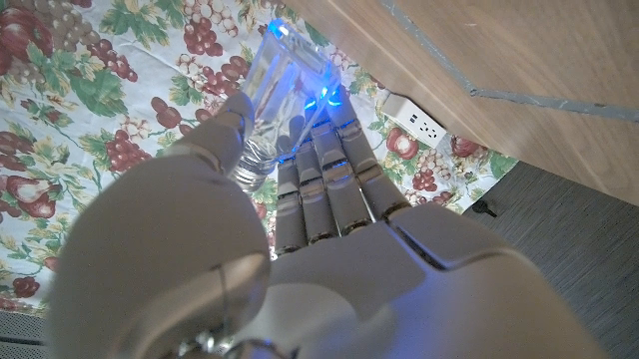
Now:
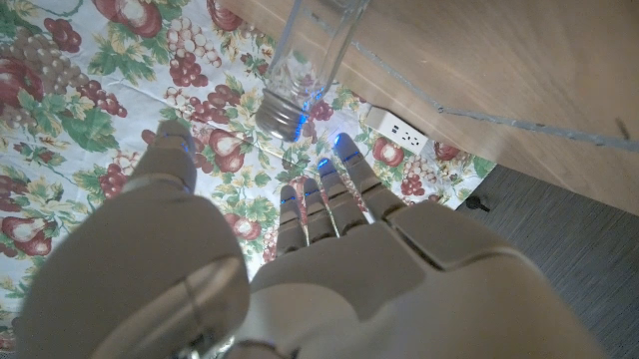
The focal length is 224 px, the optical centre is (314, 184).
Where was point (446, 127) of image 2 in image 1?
[472, 115]
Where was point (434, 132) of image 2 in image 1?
[456, 123]
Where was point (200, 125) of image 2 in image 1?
[211, 97]
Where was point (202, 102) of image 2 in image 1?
[215, 73]
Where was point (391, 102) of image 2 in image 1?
[414, 86]
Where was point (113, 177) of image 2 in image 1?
[120, 143]
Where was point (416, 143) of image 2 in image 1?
[434, 135]
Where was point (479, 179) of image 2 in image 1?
[495, 179]
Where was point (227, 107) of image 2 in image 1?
[240, 80]
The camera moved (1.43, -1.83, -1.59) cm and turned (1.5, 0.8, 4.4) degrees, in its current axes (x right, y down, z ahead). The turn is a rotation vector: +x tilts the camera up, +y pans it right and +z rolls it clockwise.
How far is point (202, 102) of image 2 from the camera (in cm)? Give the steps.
In image 1: (215, 73)
Lens distortion: small, but non-square pixels can throw off triangulation
Depth ~ 43.8 cm
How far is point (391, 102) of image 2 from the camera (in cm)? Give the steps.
In image 1: (414, 86)
Lens distortion: small, but non-square pixels can throw off triangulation
Depth ~ 39.6 cm
